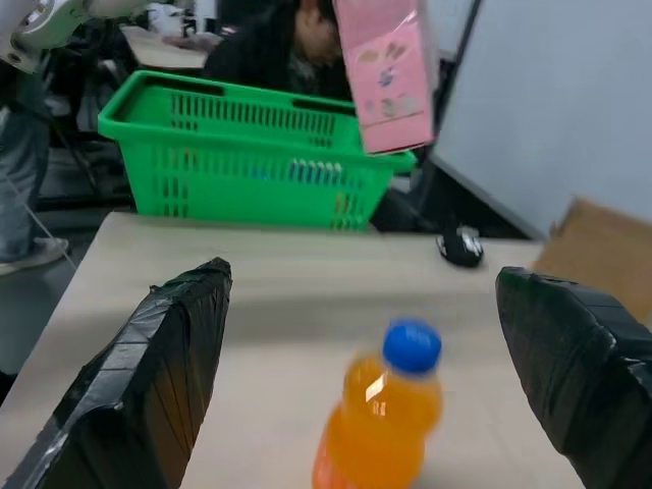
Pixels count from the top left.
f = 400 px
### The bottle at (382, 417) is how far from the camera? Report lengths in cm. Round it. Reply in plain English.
From the lens, the bottle at (382, 417) is about 20 cm away.

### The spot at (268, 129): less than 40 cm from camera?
no

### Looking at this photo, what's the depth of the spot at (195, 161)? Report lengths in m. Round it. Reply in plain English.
The depth of the spot at (195, 161) is 0.50 m.

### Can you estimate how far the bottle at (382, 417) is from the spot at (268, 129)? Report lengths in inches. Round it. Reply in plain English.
The distance from the spot at (268, 129) to the bottle at (382, 417) is 25 in.

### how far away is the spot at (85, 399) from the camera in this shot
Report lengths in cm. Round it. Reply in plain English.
Seen from the camera, the spot at (85, 399) lies at a depth of 6 cm.

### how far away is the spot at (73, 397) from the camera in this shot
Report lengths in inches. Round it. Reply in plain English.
From the lens, the spot at (73, 397) is about 2 in away.

